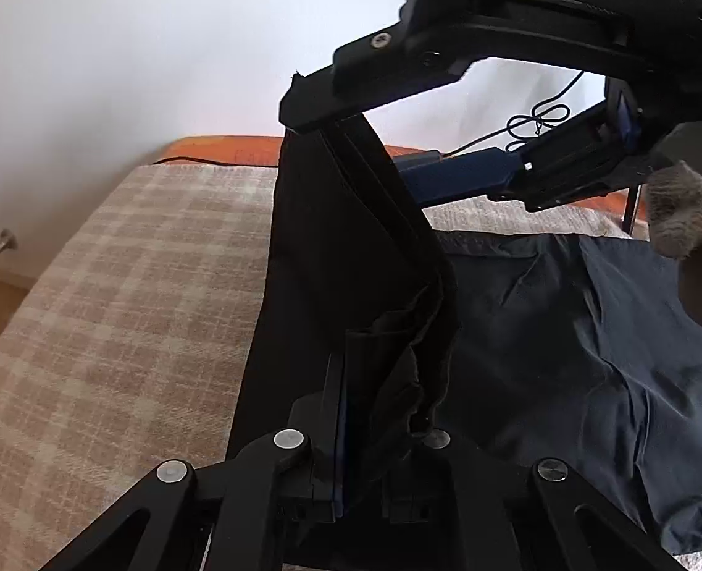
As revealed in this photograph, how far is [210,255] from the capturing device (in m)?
0.24

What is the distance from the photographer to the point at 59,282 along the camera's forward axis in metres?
0.21

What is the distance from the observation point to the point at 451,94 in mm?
368

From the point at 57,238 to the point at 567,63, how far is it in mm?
764

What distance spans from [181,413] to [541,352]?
191 millimetres

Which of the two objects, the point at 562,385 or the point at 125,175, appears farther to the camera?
the point at 125,175

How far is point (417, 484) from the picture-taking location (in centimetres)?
7.2

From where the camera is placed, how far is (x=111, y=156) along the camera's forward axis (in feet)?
1.43

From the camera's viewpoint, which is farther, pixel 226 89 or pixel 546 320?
pixel 226 89

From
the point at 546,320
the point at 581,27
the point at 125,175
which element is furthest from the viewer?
the point at 125,175

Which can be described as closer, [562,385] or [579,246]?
[562,385]

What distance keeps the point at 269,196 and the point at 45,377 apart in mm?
218

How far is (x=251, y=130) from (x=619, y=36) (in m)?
0.41

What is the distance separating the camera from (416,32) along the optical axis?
7.5 cm

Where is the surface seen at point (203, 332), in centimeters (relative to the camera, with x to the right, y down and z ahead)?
(-8.2, 2.6, 19.9)

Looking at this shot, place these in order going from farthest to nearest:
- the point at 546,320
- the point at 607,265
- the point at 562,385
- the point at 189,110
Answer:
1. the point at 189,110
2. the point at 607,265
3. the point at 546,320
4. the point at 562,385

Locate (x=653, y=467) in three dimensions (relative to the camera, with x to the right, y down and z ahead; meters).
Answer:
(0.158, 0.099, 0.136)

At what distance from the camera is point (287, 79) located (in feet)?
1.21

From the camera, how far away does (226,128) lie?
1.353 feet

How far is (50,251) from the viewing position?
570 mm

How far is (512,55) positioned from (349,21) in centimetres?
32.5

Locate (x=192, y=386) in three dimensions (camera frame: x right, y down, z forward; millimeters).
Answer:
(-79, 51, 173)

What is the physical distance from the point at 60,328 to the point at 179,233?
113 millimetres
